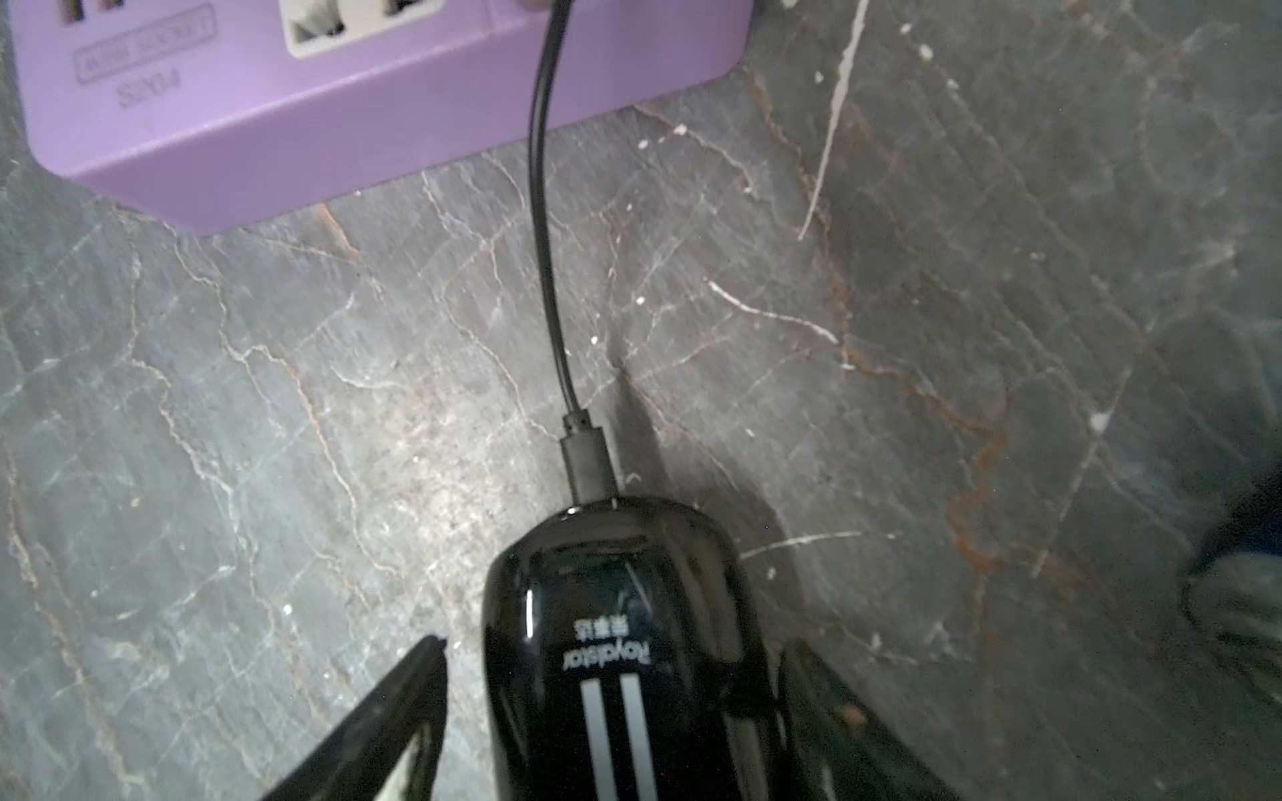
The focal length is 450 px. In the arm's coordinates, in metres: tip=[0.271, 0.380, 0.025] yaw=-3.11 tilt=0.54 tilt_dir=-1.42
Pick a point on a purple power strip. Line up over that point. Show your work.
Purple power strip: at (175, 109)
Spot straight below the gripper: (620, 657)
Gap right in the image ≈ -0.090 m
Gap up in the image ≈ 0.105 m
Image right, in the arm's axes = (cos(yaw), sin(yaw)) = (cos(-3.11), sin(-3.11)) = (-1.000, -0.032)
Image up, in the arm's axes = (-sin(yaw), cos(yaw)) = (0.032, -1.000)
Move = gap right · image right + gap up · image up = -0.090 · (-1.000, -0.032) + 0.105 · (0.032, -1.000) = (0.093, -0.102) m
Goal = tip + move = (0.271, 0.380) + (0.093, -0.102) = (0.364, 0.278) m
Distance to move = √(0.093² + (-0.102)²) = 0.138 m
Already lined up (within 0.02 m)? 0.138 ≥ 0.02, so no
